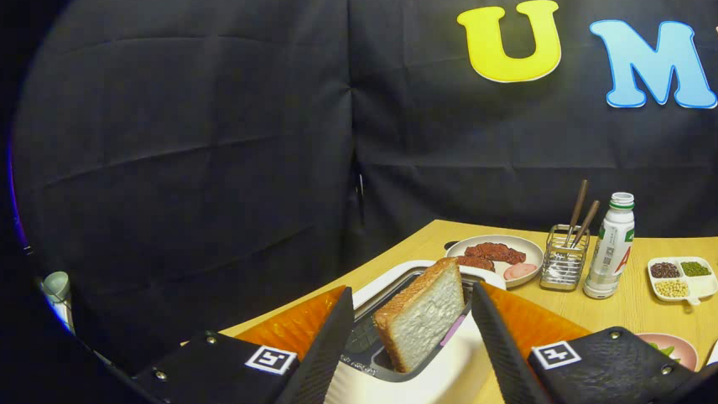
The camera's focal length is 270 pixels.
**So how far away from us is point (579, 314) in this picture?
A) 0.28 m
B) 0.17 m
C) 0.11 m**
A)

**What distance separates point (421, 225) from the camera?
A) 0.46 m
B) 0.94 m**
B)

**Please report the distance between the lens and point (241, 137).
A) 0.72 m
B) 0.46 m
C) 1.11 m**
A)

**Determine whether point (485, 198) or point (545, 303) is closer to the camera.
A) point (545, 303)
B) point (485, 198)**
A)

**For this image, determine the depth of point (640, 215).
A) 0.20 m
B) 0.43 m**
B)

